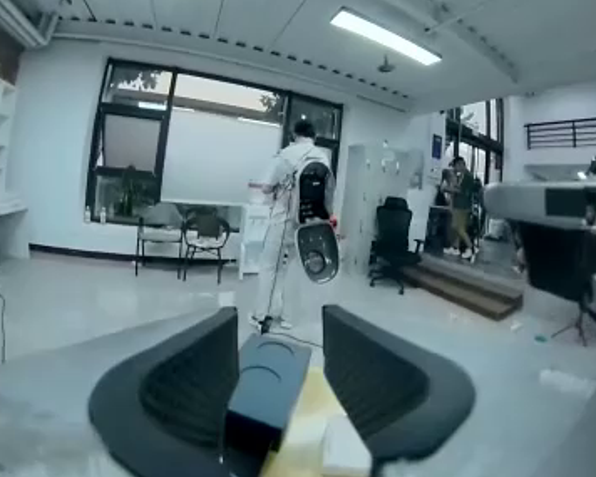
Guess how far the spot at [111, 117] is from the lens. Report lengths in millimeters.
2458 millimeters
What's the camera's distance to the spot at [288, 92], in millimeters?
3283 millimeters
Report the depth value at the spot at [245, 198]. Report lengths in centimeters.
346.0 centimeters
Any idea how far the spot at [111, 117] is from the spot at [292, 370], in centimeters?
348.9 centimeters
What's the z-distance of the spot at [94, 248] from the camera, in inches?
102.6 inches
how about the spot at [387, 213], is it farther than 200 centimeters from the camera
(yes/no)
Yes
